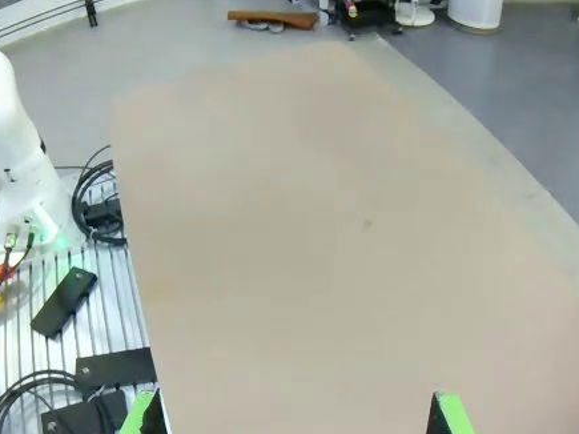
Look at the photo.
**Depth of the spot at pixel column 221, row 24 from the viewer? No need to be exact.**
329 centimeters

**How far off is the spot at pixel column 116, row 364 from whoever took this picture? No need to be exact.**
73 centimeters

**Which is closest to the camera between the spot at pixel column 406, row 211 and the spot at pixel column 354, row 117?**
the spot at pixel column 406, row 211

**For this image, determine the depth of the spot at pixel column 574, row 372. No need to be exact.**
54 centimeters

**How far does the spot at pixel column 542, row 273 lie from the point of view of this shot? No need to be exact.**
65 centimeters

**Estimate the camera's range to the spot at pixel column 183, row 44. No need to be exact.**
308 centimeters

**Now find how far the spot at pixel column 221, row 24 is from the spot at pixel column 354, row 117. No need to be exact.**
272 centimeters

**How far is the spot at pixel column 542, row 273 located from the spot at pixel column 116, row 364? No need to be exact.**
69 centimeters

